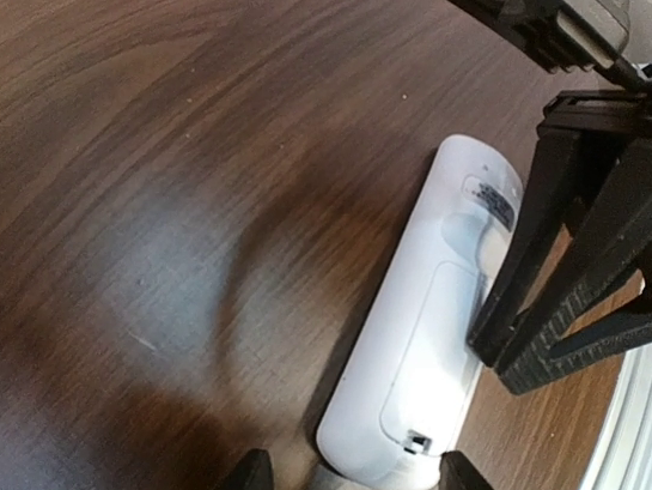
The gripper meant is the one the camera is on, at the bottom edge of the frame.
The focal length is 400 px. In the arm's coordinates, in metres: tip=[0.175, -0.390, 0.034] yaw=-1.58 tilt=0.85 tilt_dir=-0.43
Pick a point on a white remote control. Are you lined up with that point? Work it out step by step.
White remote control: at (395, 413)
Spot straight below the gripper: (333, 461)
Error right in the picture: about 0.015 m
Error up in the picture: about 0.015 m
Picture right, in the arm's axes = (cos(yaw), sin(yaw)) = (cos(-1.58), sin(-1.58)) = (-0.009, -1.000)
Picture up, in the arm's axes = (-sin(yaw), cos(yaw)) = (1.000, -0.009)
Move = error right * picture right + error up * picture up = 0.015 * (-0.009, -1.000) + 0.015 * (1.000, -0.009) = (0.015, -0.015) m
Goal = tip + move = (0.175, -0.390) + (0.015, -0.015) = (0.190, -0.405) m
Length of the move = sqrt(0.015^2 + (-0.015)^2) = 0.021 m
Lined up (within 0.02 m)? 0.021 >= 0.02, so no
